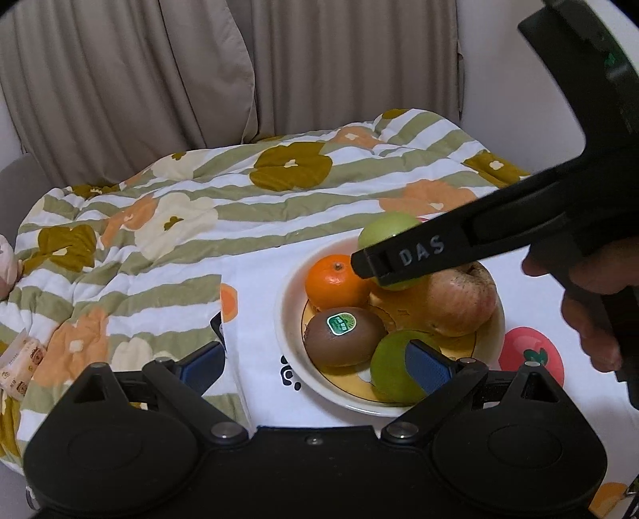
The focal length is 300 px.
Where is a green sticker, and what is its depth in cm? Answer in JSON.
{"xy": [340, 323], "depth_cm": 21.7}
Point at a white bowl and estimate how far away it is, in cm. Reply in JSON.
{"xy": [291, 302], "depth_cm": 26.5}
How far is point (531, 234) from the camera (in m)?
0.074
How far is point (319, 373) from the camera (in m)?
0.226
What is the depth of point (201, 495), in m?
0.041
